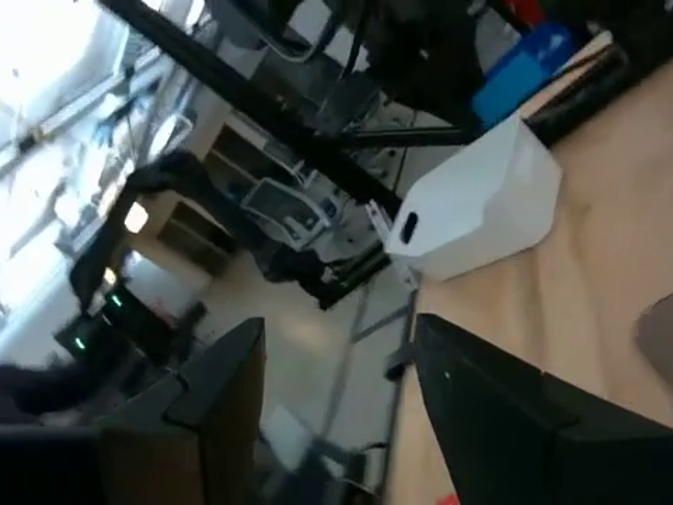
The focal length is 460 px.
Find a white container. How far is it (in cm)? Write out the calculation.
Pixel: (476, 216)
Endpoints: (406, 260), (553, 159)
Span in pixels = √((553 - 406)² + (260 - 159)²) = 178 px
True span ≈ 19.9 cm
Distance = focal length × true span / span in pixels = 460 × 19.9 / 178 = 51.4 cm
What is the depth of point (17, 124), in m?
3.718
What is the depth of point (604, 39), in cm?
59.0
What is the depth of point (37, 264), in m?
4.439
